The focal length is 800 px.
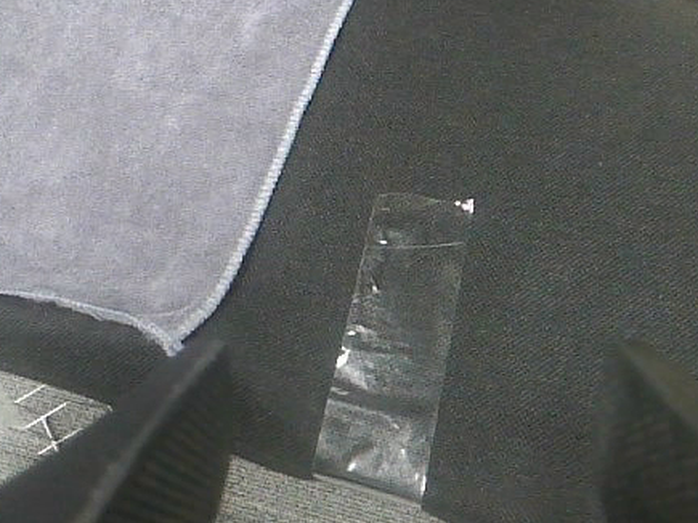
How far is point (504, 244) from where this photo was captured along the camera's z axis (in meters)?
0.350

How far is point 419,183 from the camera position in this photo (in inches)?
14.31

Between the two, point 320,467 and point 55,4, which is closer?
point 320,467

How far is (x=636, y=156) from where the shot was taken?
35.7 cm

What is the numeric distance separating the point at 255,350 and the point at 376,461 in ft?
0.222

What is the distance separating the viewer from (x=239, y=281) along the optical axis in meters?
0.357

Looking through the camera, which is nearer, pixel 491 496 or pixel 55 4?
pixel 491 496

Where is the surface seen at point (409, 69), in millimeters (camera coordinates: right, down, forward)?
(29, -93, 384)

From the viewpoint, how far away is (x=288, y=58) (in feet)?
1.290

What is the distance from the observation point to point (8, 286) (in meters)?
0.367

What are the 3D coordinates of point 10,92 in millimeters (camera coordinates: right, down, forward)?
(-164, -83, 401)

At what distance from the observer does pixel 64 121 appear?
0.393 metres

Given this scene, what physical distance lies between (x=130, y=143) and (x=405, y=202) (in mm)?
133

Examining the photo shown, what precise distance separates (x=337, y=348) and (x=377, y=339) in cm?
1.7

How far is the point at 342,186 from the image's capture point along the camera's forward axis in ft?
1.204

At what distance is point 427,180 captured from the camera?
36.4 cm

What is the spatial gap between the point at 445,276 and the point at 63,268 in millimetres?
168

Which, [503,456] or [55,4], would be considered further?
[55,4]

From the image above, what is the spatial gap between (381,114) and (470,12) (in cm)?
7.3

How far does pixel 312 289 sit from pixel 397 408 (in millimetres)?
63

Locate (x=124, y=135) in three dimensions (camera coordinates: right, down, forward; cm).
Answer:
(-10.6, -6.0, 38.8)
